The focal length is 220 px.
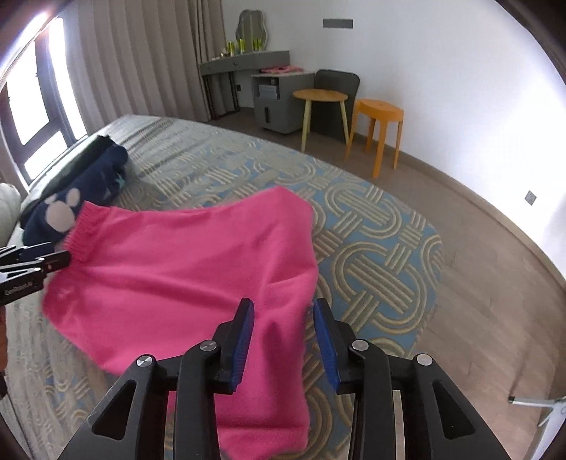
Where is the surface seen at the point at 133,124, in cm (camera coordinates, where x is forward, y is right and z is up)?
(60.3, -58.5, 48.1)

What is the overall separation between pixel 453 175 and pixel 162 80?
2771 millimetres

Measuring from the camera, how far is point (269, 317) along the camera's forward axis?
129 millimetres

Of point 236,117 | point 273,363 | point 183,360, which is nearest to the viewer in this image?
point 183,360

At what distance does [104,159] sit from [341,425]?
40.7 centimetres

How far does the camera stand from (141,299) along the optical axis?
5.76 inches

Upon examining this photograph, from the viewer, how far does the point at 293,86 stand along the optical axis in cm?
136.9

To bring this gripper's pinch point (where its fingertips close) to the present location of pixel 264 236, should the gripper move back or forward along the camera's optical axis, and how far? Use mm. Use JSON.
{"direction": "forward", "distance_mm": 46}

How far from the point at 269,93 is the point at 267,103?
0.300 ft

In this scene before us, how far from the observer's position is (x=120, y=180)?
26.7cm

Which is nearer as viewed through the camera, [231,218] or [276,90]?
[231,218]

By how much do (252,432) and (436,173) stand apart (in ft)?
6.022

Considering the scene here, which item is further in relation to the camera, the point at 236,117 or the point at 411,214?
the point at 236,117

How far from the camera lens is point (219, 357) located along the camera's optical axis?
0.239ft

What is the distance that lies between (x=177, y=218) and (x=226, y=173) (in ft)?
0.342

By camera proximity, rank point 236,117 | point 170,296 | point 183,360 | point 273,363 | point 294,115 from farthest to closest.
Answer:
point 236,117, point 294,115, point 170,296, point 273,363, point 183,360

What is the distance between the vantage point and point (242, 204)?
201 mm

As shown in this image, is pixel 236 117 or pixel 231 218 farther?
pixel 236 117

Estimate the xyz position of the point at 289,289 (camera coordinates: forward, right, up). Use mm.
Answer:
(140, 5, -28)

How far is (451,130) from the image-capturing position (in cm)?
102.6

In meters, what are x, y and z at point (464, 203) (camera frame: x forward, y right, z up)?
(1.156, 1.325, 0.313)

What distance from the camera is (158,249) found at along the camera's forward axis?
177mm

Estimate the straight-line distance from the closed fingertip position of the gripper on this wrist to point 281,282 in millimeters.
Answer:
20

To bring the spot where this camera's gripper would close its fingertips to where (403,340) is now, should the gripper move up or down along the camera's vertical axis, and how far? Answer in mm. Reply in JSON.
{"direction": "down", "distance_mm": 35}

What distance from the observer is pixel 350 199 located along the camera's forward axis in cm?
23.1

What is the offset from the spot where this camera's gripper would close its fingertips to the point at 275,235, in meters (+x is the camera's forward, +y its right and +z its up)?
(0.041, -0.007, 0.045)

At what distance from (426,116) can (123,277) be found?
1.788m
